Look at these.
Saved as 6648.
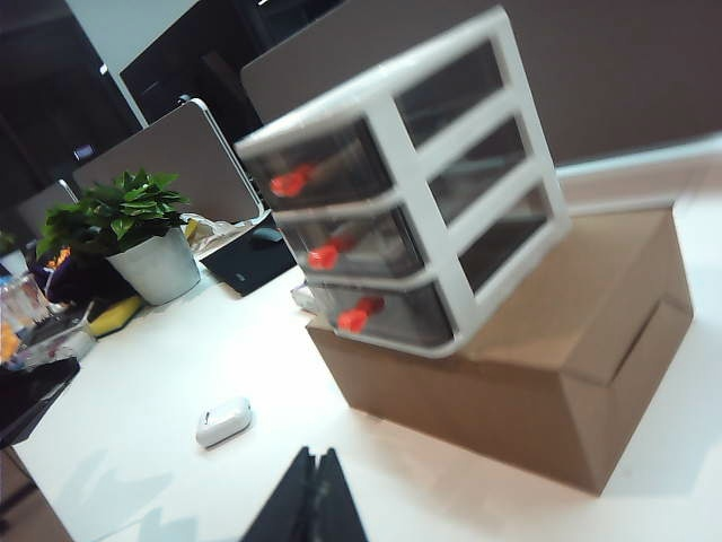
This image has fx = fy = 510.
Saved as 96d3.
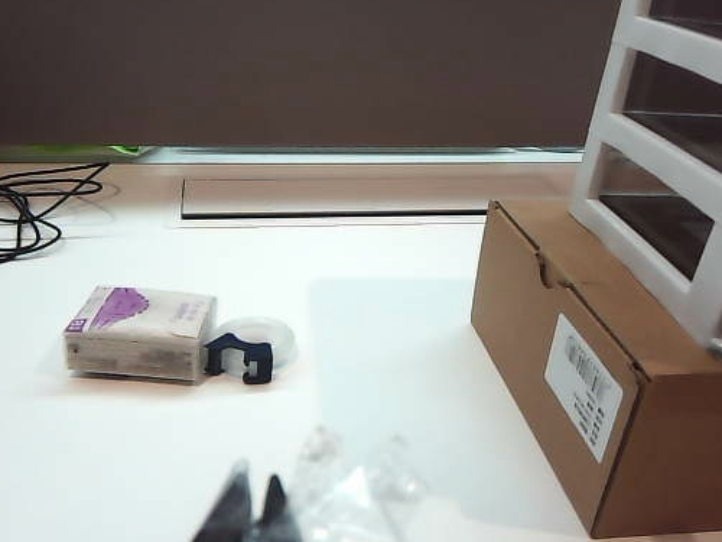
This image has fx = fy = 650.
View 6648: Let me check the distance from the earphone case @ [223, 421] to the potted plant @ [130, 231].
~0.589 m

